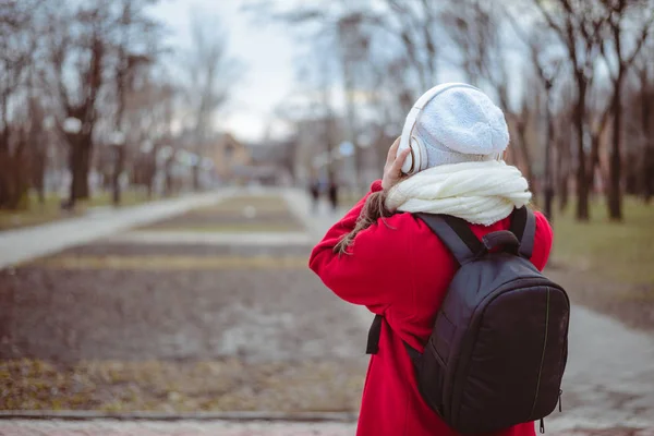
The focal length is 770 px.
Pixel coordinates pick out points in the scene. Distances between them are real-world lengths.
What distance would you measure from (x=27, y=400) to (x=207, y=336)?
2.75m

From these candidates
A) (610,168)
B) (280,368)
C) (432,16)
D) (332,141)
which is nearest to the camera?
(280,368)

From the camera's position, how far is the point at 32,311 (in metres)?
8.78

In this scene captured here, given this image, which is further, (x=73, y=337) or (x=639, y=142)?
(x=639, y=142)

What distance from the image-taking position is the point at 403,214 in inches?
78.5

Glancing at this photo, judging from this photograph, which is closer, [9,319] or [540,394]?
[540,394]

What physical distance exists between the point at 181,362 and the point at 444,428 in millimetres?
4847

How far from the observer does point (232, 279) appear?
12250mm

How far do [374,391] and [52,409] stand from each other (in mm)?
3505

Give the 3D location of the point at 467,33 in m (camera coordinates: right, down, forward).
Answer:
(3.93, -5.18, 21.55)

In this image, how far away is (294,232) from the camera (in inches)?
928

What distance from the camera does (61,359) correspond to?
6.49 m

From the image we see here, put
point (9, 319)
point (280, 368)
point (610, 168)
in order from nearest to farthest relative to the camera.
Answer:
1. point (280, 368)
2. point (9, 319)
3. point (610, 168)

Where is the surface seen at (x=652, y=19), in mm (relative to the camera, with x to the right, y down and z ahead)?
(7654, -4679, 18078)

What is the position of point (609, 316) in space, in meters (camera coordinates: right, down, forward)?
(3.33, 1.16, 9.05)

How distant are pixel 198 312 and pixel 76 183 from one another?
26.7 meters

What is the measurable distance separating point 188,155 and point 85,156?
41.3 meters

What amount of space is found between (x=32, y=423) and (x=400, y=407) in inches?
124

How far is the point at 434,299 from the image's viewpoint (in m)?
2.02

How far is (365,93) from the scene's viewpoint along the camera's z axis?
1826 inches

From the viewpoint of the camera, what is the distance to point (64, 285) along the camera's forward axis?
36.2 ft

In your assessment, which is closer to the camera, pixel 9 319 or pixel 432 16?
pixel 9 319

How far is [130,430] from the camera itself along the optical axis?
178 inches
